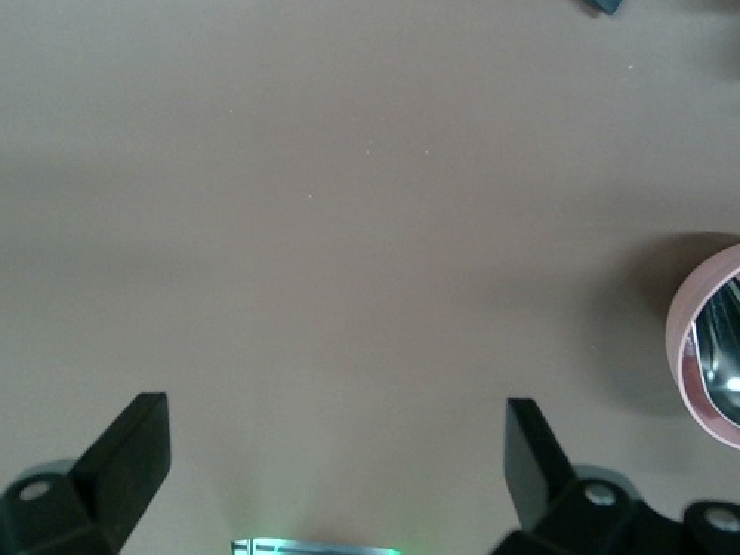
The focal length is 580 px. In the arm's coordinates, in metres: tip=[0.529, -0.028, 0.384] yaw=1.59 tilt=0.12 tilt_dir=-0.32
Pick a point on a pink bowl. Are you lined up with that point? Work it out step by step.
Pink bowl: pixel (696, 391)
Spot straight below the gripper: (380, 173)
Gap right in the picture ≈ 0.276 m
Gap up in the picture ≈ -0.179 m
Picture right, in the arm's axes = (cos(yaw), sin(yaw)) = (cos(1.59), sin(1.59)) = (-0.019, 1.000)
Picture up, in the arm's axes = (-sin(yaw), cos(yaw)) = (-1.000, -0.019)
Move = gap right × picture right + gap up × picture up = 0.276 × (-0.019, 1.000) + (-0.179) × (-1.000, -0.019) = (0.174, 0.279) m
New position = tip + move = (0.529, -0.028) + (0.174, 0.279) = (0.703, 0.251) m
Length of the move = √(0.174² + 0.279²) = 0.329 m
Lined up (within 0.02 m)? 0.329 ≥ 0.02, so no
